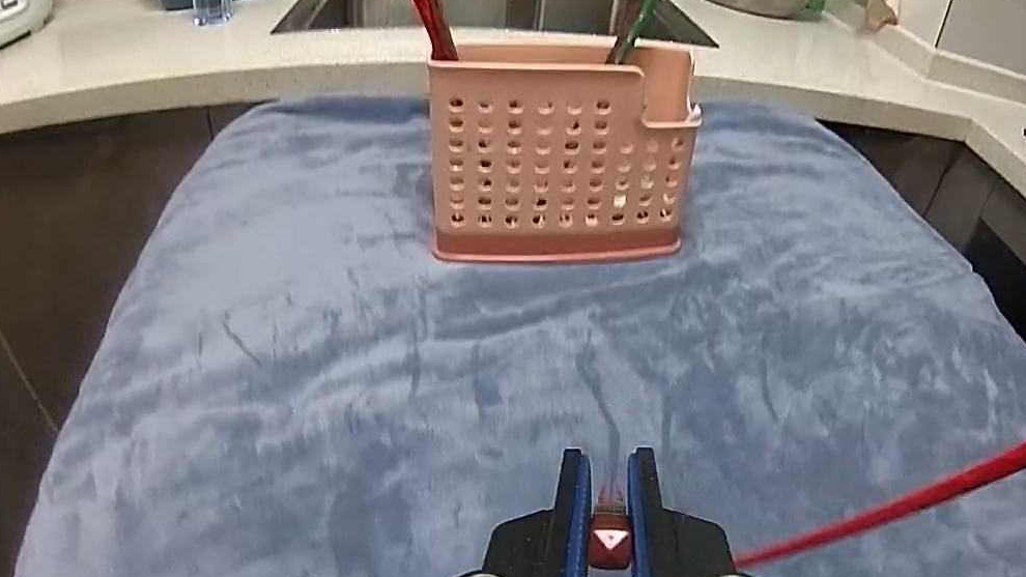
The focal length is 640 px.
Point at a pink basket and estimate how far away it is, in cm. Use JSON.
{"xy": [559, 156], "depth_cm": 41.0}
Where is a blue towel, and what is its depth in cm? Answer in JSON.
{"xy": [399, 353], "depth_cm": 36.6}
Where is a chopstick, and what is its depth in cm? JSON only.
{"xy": [608, 544], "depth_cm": 11.0}
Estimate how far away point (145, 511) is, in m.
0.248
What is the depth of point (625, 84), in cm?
38.8
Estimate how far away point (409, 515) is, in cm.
28.6
